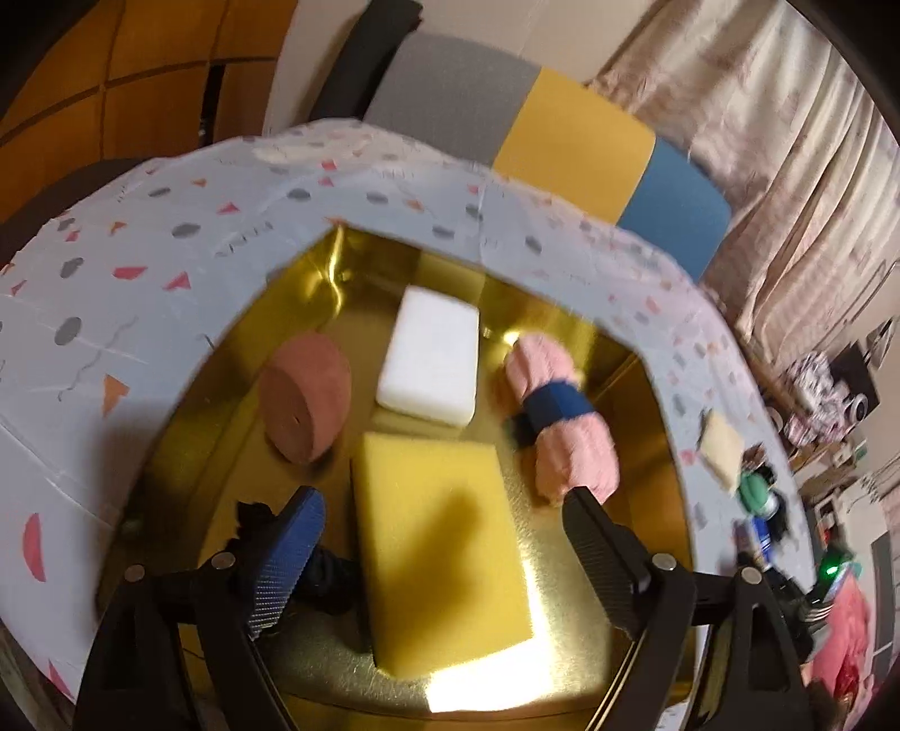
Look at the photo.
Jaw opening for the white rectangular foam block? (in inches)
2.2
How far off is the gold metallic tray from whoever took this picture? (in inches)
7.9
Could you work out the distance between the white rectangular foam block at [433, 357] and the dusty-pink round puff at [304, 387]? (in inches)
3.4
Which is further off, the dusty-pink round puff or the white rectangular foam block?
white rectangular foam block
